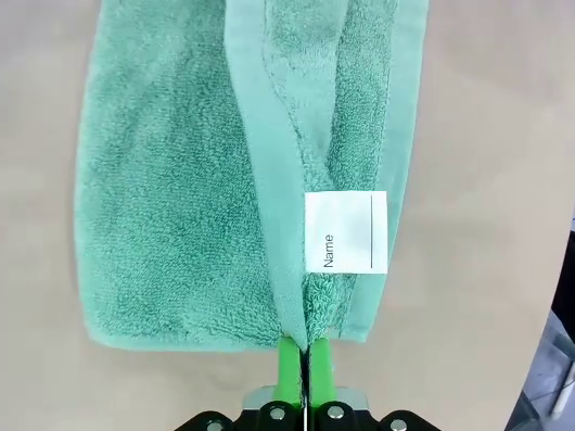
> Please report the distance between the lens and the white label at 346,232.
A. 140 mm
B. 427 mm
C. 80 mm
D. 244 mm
A
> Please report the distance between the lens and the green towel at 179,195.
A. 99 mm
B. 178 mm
B
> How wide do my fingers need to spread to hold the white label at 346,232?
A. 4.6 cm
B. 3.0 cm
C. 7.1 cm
B
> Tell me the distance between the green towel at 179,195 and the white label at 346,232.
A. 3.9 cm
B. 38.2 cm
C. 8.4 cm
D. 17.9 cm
C
